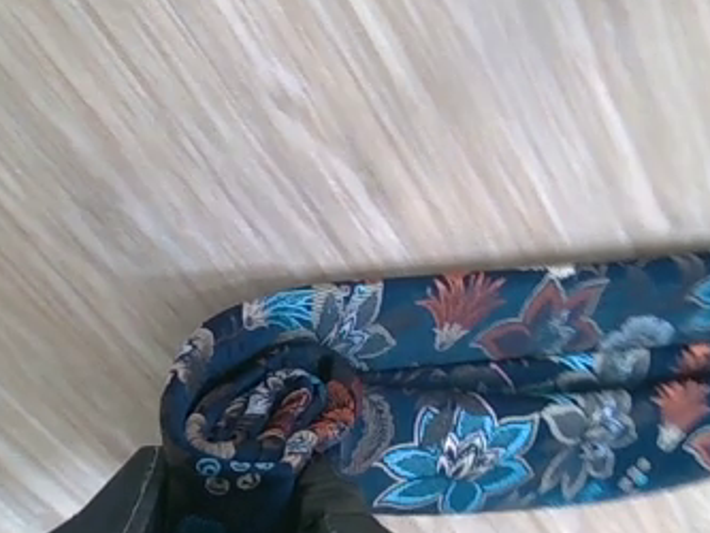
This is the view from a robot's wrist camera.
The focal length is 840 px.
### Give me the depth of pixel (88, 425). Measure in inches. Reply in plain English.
About 6.2 inches from the camera.

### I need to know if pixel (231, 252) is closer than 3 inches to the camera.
no

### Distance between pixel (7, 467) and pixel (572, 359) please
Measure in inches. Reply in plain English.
About 5.1 inches, straight-line.

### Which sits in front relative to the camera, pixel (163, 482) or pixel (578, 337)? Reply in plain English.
It looks like pixel (163, 482) is nearer.

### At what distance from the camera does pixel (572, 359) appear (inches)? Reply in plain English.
The depth is 8.1 inches.

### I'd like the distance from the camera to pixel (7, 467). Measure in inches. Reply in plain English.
5.9 inches, roughly.

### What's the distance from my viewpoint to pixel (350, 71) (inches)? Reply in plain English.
Depth: 6.6 inches.

